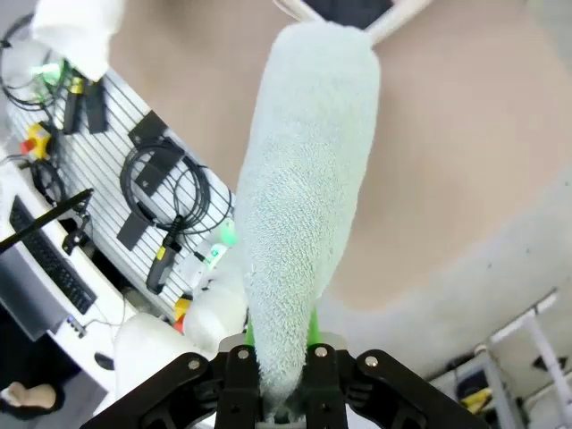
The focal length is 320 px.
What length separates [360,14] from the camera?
0.33 m

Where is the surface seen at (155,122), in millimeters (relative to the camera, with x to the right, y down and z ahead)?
(-296, -222, 666)

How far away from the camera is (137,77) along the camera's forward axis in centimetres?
50.0

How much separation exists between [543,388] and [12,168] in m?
3.40

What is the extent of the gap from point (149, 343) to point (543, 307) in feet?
6.58

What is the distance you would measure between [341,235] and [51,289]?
1.15 meters

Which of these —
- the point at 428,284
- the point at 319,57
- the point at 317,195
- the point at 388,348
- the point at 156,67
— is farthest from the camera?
the point at 388,348

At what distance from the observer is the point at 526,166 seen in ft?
1.42

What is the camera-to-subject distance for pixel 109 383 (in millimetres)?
1028

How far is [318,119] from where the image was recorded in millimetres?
146

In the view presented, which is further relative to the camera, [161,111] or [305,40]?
[161,111]

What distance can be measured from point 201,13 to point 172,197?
431 mm

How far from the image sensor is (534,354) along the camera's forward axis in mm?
1576

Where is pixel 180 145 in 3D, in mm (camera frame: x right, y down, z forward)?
(-236, -171, 686)

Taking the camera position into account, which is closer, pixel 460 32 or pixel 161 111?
pixel 460 32

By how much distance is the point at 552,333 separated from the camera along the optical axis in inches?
59.07

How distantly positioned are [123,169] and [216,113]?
13.80 inches

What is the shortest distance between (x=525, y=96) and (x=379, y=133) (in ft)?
0.86

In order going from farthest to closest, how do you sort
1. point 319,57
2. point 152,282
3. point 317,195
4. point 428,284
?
point 428,284 → point 152,282 → point 319,57 → point 317,195

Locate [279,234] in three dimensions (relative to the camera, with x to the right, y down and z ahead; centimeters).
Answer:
(-0.3, 0.5, 12.2)

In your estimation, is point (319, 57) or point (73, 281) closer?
point (319, 57)

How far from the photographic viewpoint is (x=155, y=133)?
0.68 m

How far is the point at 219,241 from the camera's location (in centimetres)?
75.1
